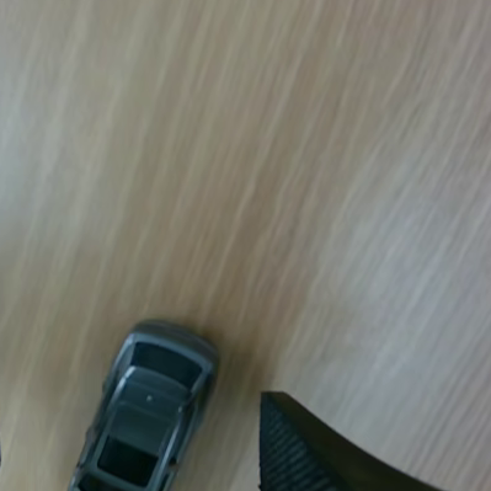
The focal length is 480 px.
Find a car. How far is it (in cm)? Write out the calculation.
Pixel: (158, 385)
Endpoints: (95, 420), (182, 457)
Size in pixels = √((182 - 95)² + (457 - 420)²) = 95 px
Real size ≈ 2.4 cm
Depth = focal length · real size / size in pixels = 480 · 2.4 / 95 = 12.1 cm
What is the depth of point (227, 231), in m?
0.117
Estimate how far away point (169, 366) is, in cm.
11.8
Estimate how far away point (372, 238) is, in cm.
11.4
